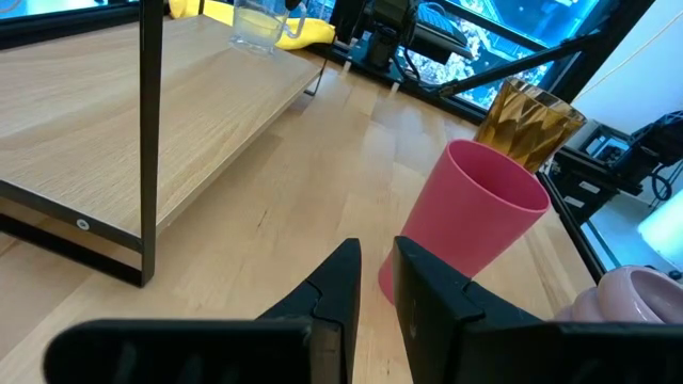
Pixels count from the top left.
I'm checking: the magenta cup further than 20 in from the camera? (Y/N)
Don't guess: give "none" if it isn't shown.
N
